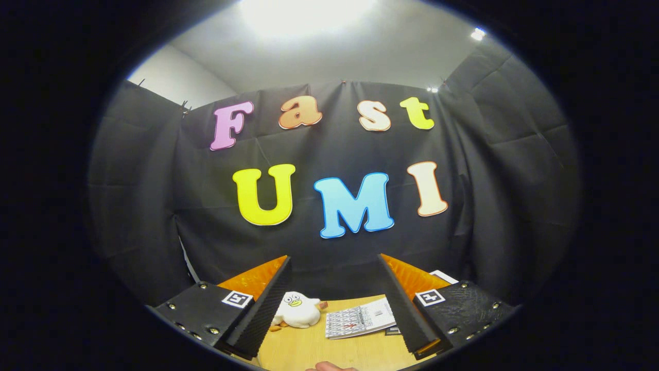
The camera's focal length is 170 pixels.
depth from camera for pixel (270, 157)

74.3cm.

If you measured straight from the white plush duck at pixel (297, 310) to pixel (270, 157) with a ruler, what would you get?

74.0cm.

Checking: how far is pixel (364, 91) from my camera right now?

79.6cm.

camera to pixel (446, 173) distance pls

75.2cm.

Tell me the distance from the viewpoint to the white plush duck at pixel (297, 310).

41.7cm.

